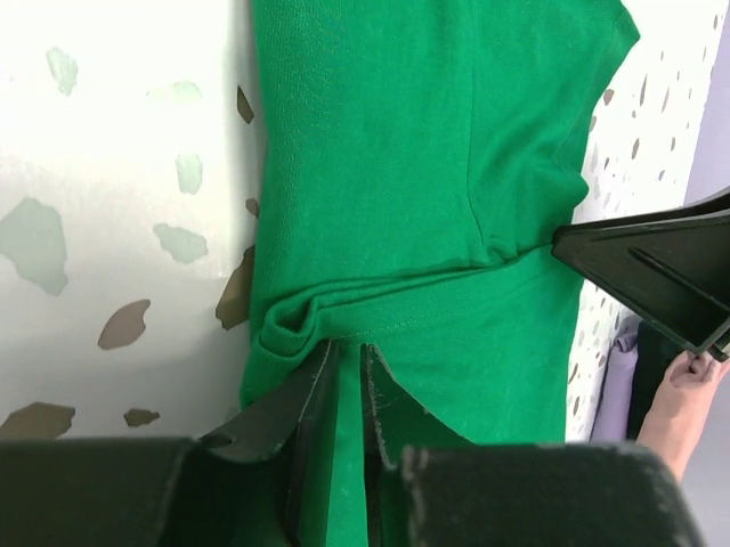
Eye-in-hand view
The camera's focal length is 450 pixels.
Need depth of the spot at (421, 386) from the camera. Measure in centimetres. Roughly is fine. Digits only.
19
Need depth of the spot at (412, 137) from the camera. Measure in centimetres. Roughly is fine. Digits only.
15
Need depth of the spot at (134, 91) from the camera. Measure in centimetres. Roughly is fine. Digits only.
10
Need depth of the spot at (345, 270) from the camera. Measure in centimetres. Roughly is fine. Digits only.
15
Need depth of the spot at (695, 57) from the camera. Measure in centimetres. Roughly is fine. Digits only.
44
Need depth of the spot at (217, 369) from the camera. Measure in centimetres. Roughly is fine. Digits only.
13
